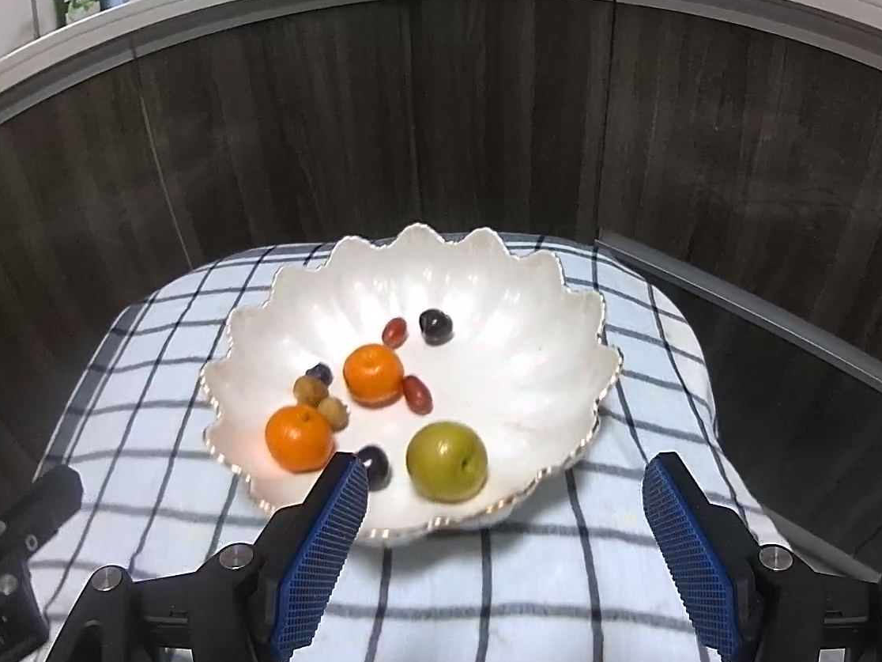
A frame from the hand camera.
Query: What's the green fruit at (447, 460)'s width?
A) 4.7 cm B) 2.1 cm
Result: A
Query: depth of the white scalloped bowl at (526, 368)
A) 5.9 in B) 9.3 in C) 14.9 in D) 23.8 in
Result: C
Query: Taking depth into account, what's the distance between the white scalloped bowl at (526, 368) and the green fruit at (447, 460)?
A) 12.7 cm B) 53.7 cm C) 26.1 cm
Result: A
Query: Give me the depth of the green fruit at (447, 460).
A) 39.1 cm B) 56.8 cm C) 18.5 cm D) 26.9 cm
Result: D
